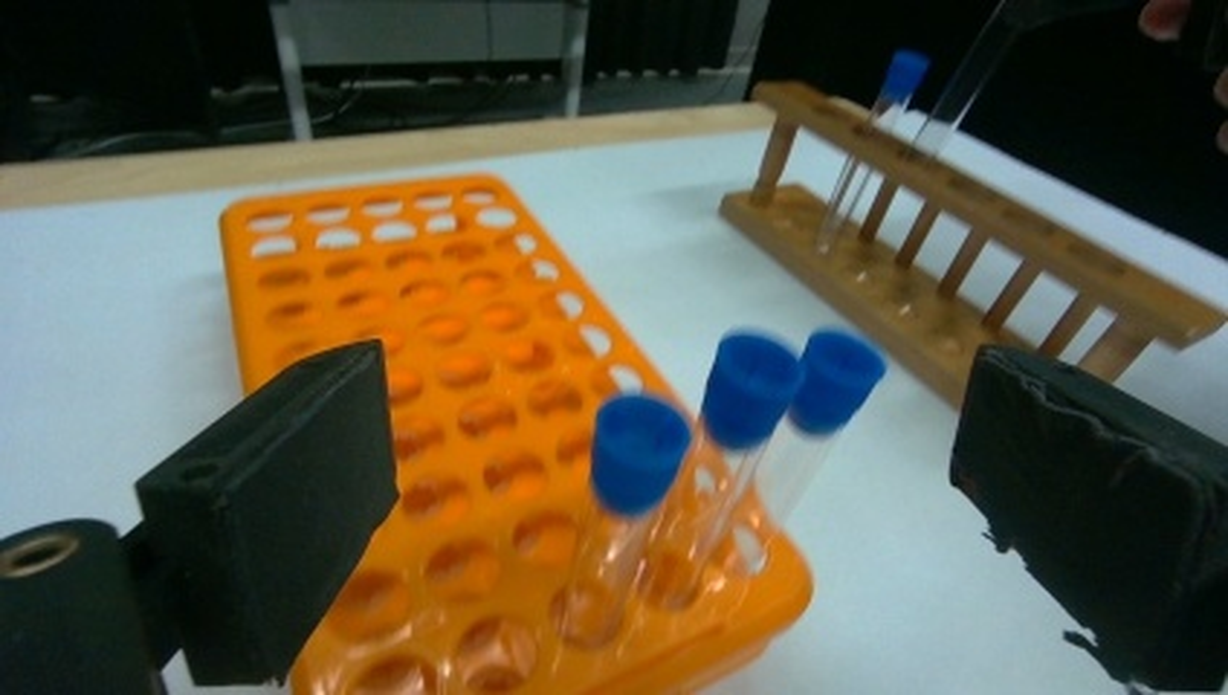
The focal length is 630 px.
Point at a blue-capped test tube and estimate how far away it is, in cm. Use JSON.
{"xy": [910, 65], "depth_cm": 28.9}
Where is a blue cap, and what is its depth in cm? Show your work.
Position in the image: (641, 441)
Opposite edges: (629, 515), (647, 397)
Apparent size = √((647 − 629)² + (515 − 397)²) = 119 px
Real size ≈ 2.0 cm
Depth = focal length × real size / apparent size = 630 × 2.0 / 119 = 10.6 cm
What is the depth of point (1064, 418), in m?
0.072
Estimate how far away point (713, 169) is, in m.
0.471
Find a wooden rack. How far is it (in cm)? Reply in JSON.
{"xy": [905, 305], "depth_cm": 33.8}
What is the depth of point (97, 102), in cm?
152.0
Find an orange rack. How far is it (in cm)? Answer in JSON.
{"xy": [421, 264], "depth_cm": 25.1}
